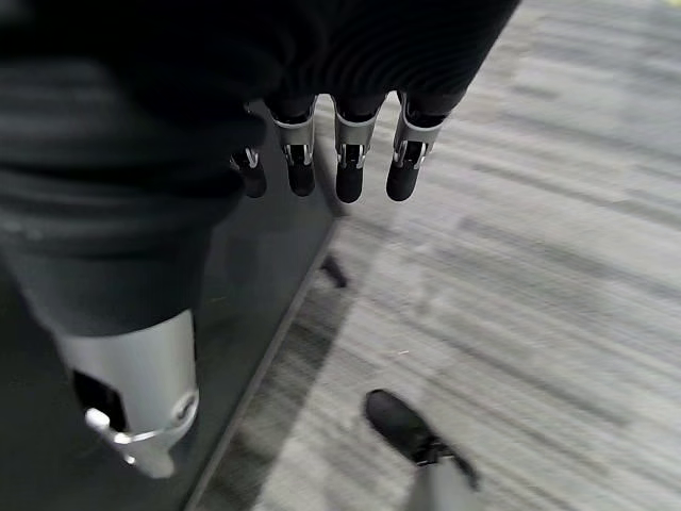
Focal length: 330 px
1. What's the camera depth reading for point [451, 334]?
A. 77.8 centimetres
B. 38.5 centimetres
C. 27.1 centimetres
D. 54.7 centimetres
D. 54.7 centimetres
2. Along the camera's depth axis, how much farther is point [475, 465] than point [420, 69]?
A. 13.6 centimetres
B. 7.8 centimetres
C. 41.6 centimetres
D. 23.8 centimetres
C. 41.6 centimetres
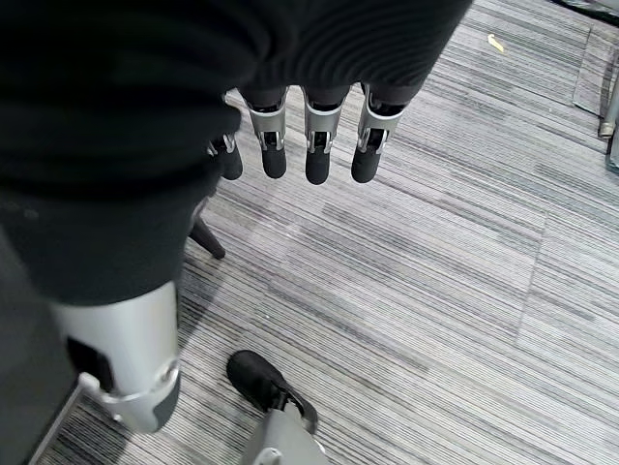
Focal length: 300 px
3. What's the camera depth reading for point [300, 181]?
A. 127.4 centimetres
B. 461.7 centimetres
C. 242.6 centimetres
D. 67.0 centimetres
D. 67.0 centimetres
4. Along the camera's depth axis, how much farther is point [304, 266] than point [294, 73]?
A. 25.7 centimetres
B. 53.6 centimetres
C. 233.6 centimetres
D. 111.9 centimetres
B. 53.6 centimetres
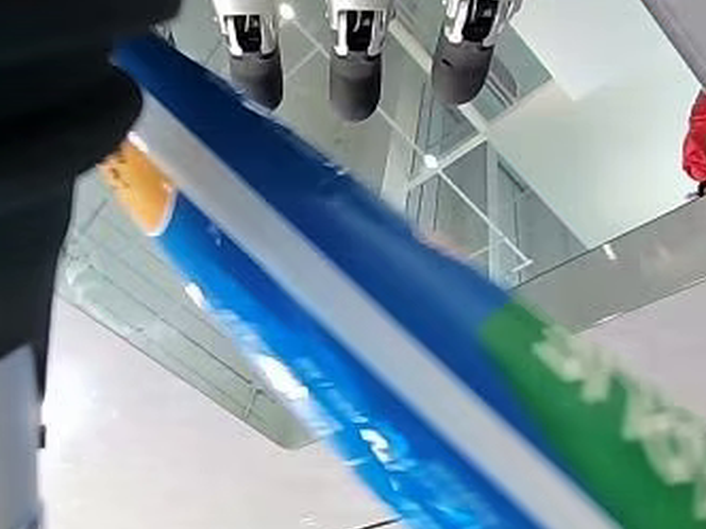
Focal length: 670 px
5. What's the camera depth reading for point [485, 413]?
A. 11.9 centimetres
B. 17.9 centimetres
A. 11.9 centimetres
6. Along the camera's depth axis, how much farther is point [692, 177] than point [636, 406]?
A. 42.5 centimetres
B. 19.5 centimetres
A. 42.5 centimetres
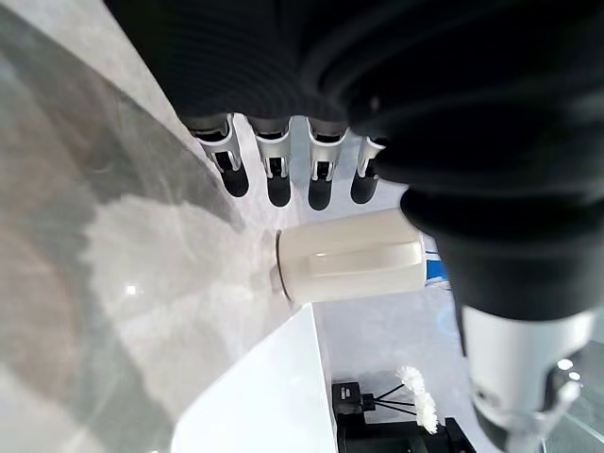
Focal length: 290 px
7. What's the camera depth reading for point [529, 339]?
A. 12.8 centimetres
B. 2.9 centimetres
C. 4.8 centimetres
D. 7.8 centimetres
D. 7.8 centimetres
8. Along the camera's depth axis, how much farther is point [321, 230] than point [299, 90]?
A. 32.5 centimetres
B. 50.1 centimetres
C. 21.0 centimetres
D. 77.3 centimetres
C. 21.0 centimetres
